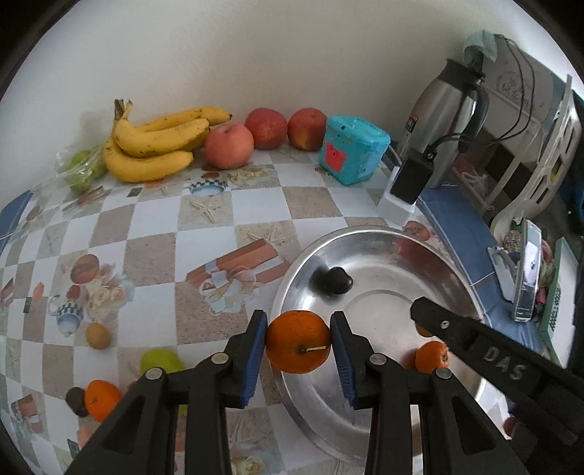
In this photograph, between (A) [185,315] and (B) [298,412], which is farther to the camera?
(A) [185,315]

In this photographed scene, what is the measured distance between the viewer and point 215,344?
17.3 centimetres

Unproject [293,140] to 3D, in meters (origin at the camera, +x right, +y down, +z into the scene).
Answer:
(-0.004, -0.202, 0.353)

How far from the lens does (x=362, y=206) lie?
301 mm

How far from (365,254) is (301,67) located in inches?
14.35

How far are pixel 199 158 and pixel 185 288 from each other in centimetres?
23.2

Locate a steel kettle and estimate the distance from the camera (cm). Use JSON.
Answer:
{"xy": [445, 117], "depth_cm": 28.1}

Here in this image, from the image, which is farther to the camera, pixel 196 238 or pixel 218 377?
pixel 196 238

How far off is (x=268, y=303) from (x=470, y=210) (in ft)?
1.526

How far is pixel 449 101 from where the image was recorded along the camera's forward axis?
0.835ft

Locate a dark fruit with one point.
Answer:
(75, 400)

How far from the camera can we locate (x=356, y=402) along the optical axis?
0.065 metres

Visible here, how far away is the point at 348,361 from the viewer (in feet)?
0.270

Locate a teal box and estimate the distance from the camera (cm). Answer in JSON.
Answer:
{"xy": [350, 149], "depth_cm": 27.4}

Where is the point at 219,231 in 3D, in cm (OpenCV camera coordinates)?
(-8.3, -2.8, 23.6)

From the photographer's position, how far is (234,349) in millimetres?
86

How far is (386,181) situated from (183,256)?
33.6 centimetres

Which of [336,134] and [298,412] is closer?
[298,412]

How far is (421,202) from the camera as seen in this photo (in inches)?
13.28

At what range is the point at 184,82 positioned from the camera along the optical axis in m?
0.272

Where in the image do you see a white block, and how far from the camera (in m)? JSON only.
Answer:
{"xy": [396, 209], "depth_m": 0.279}

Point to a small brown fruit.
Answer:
(97, 335)

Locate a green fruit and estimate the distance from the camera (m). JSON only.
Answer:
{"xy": [160, 360], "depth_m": 0.128}
